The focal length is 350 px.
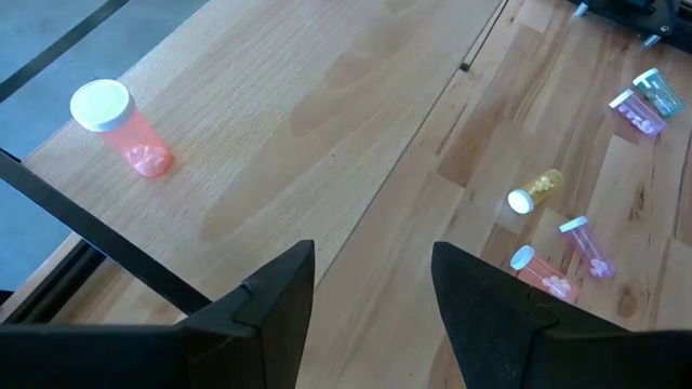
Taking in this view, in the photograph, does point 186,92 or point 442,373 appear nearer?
point 186,92

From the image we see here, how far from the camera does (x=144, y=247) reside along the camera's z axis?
0.658 ft

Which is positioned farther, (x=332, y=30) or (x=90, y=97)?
(x=332, y=30)

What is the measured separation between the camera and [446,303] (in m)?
0.095

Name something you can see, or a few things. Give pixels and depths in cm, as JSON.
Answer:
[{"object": "salmon-red bottle", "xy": [114, 124], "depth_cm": 16.5}]

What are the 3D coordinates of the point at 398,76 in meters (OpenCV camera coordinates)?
(0.037, -0.089, 0.257)

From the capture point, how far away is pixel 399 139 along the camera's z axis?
238 mm

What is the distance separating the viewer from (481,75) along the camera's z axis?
45.5 cm

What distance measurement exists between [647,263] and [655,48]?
332 mm

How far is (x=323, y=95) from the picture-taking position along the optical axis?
0.247 m

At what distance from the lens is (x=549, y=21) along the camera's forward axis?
50.3 cm

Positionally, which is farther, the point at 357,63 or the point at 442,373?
the point at 442,373

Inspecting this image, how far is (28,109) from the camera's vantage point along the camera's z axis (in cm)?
130.2

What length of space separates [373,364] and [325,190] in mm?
191

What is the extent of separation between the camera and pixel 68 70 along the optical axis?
1379mm

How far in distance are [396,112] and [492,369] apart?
198mm

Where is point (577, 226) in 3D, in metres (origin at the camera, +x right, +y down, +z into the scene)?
(0.239, 0.030, 0.362)

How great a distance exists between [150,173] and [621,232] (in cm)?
46.0
